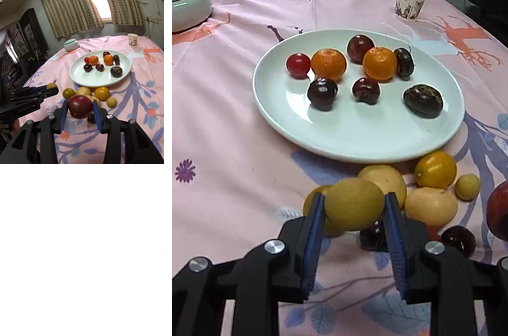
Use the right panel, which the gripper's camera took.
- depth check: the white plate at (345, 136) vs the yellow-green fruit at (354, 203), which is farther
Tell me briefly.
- The white plate is further away.
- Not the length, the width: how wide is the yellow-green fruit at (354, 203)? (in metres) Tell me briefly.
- Looks like 0.028 m.
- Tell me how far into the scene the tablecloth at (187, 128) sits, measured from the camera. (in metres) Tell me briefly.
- That's 0.249 m.
